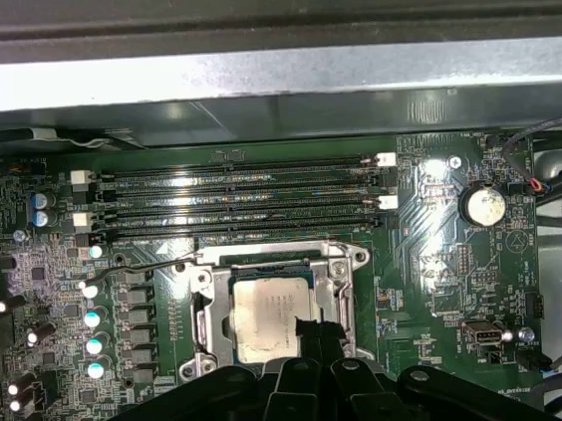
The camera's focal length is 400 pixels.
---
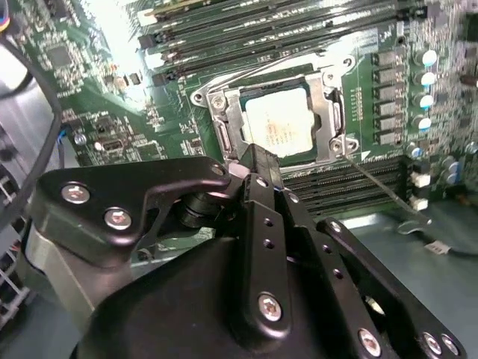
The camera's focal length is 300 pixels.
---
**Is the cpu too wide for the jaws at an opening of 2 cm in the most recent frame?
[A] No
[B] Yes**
B

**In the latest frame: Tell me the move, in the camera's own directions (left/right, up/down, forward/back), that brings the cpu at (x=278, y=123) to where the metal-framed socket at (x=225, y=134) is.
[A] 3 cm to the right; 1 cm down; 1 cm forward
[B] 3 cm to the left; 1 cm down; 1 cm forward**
B

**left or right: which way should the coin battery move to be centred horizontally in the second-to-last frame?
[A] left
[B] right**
A

